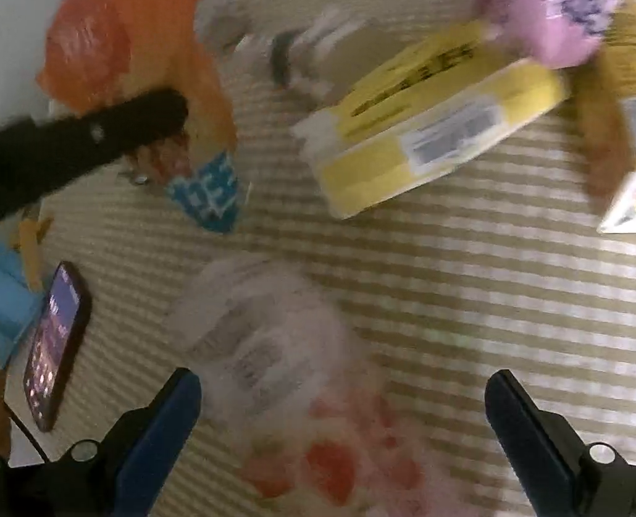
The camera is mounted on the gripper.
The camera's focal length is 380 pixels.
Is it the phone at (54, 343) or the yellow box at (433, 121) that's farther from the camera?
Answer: phone
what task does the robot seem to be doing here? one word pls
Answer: Sorting
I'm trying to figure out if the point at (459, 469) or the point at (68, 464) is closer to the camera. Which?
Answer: point at (68, 464)
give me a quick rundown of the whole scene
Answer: Packages and wrappers are scattered over a striped or checked cloth, with a phone lying at the left. A clear plastic package with red patches is near the bottom, between two dark gripper fingers. Another dark arm or tool reaches in from the left, near an orange bag.
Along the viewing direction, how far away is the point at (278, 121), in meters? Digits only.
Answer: 0.229
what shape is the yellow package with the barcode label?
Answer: a long rectangular box
